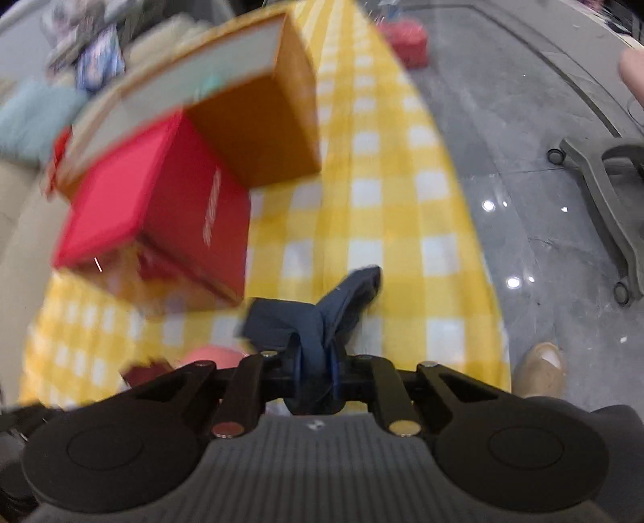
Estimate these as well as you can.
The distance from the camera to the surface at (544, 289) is 51.7 centimetres.
